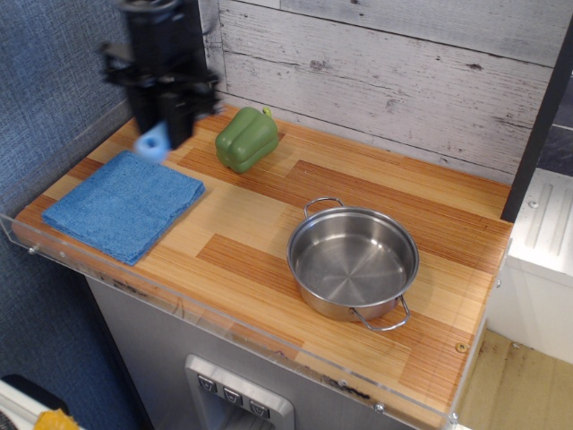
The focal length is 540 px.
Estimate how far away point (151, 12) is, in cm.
34.4
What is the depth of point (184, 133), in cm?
42.2
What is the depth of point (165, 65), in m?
0.373
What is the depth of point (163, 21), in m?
0.355
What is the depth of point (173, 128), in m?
0.401
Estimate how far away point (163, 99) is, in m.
0.387
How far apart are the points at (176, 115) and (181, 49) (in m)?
0.046
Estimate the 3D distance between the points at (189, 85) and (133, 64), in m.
0.041
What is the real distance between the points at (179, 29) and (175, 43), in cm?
1.0
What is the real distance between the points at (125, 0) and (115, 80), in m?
0.076
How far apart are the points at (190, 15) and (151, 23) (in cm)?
3.6
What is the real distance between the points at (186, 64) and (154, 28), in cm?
3.8
